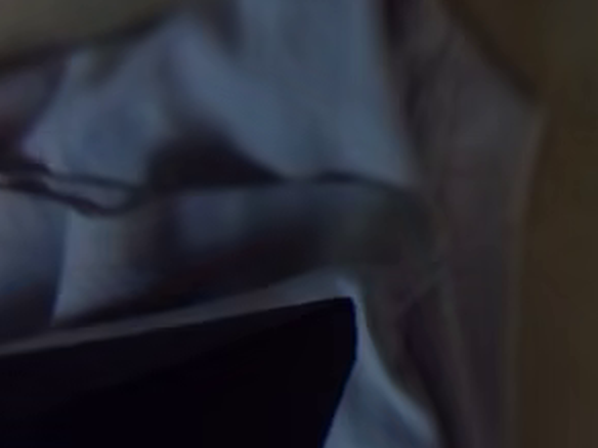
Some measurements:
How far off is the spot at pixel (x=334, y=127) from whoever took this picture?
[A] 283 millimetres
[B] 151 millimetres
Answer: [B] 151 millimetres
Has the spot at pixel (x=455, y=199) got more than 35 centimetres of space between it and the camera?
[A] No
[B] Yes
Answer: [A] No
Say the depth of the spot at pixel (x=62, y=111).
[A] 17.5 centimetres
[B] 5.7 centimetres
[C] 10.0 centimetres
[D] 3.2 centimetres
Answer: [A] 17.5 centimetres
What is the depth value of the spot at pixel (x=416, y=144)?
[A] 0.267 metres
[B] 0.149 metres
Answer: [B] 0.149 metres
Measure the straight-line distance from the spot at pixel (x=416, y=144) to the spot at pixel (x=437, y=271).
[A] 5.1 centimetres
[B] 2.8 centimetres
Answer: [B] 2.8 centimetres
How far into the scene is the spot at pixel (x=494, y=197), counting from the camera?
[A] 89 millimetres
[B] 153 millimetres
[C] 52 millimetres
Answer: [B] 153 millimetres
